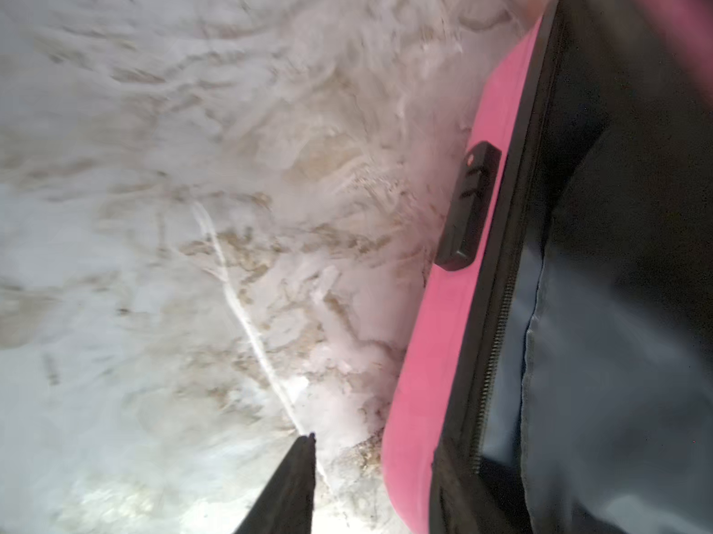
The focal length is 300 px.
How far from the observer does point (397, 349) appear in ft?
0.817

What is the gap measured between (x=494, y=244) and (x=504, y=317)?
0.119 ft

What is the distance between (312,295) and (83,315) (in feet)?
0.426

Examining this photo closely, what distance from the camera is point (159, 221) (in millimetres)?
201

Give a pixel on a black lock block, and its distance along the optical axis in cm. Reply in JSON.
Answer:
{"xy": [468, 207], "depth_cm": 17.5}

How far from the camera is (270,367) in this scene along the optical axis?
8.43 inches

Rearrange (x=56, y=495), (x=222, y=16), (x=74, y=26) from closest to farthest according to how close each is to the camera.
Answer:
(x=56, y=495)
(x=74, y=26)
(x=222, y=16)

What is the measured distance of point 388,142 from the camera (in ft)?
0.872

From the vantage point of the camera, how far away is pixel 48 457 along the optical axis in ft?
0.563

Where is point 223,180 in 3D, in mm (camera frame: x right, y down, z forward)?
(-89, -54, 216)

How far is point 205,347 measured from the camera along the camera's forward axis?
20.2cm

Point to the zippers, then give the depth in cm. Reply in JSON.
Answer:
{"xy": [494, 351], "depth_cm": 13.7}

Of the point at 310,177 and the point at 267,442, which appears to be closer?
the point at 267,442

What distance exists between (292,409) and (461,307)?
0.137 m

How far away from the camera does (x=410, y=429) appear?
16.8 centimetres

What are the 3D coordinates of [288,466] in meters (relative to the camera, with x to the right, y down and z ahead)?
(-0.017, 0.048, 0.079)

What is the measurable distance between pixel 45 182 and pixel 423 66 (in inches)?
11.44

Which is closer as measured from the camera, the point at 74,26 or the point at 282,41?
the point at 74,26

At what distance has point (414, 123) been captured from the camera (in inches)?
10.93
